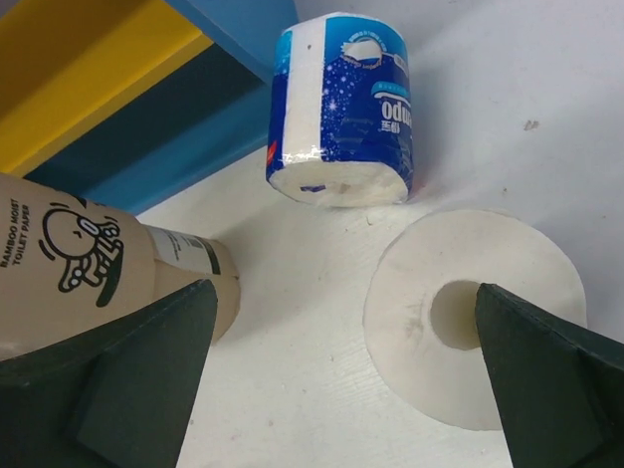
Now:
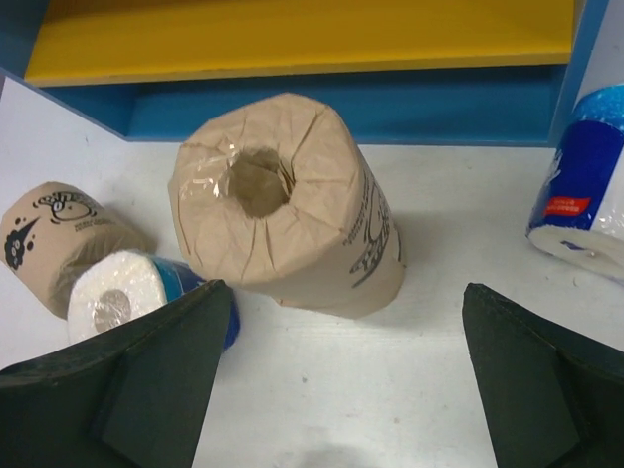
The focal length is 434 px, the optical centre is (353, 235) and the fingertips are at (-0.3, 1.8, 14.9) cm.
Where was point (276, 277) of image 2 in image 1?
out of view
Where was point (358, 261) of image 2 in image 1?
[65, 278]
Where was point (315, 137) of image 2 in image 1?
out of view
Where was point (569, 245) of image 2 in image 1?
[309, 189]
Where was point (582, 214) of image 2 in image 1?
[275, 155]
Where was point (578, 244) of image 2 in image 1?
[312, 184]
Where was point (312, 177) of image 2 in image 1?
out of view
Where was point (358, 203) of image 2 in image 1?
[1, 227]
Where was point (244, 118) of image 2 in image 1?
out of view
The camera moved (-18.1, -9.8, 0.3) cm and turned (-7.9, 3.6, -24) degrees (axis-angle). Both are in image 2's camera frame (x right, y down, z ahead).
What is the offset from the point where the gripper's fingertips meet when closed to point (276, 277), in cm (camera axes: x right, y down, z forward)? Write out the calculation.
Match in image 1: out of view, so can't triangulate
Depth ~ 20.2 cm
Right of the camera = (x - centre x) * depth / focal length = (276 - 353) * 20.2 / 434 = -3.6 cm
Down from the camera = (y - centre y) * depth / focal length = (277 - 235) * 20.2 / 434 = 2.0 cm
Offset = (right, down, depth) - fingertips = (-3.6, 2.0, 20.2) - (-0.3, 1.8, 14.9) = (-3.3, 0.2, 5.3) cm
Is that point where the fingertips would close? no
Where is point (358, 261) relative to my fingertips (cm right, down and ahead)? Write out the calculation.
Match in image 1: (65, 278)
Lens distortion: small
With the camera's turn undone = (65, 278) rotated by (7.9, -3.6, 24) degrees = (40, 86)
Shift in x = 40 - 358 = -318 px
Pixels from centre = 40 - 353 = -313 px
Depth = (focal length * move right - pixels from centre * move ahead) / shift = (434 * (-18.1) - (-313) * 0.3) / (-318) = (-7855.4 - (-93.9)) / (-318) = -7761.5 / (-318) = 24.4 cm
Right of the camera = (x - centre x) * depth / focal length = (358 - 353) * 24.4 / 434 = 0.3 cm
Down from the camera = (y - centre y) * depth / focal length = (261 - 235) * 24.4 / 434 = 1.5 cm
Offset = (right, down, depth) - fingertips = (0.3, 1.5, 24.4) - (-0.3, 1.8, 14.9) = (0.6, -0.3, 9.5) cm
Is that point where the fingertips would close? no
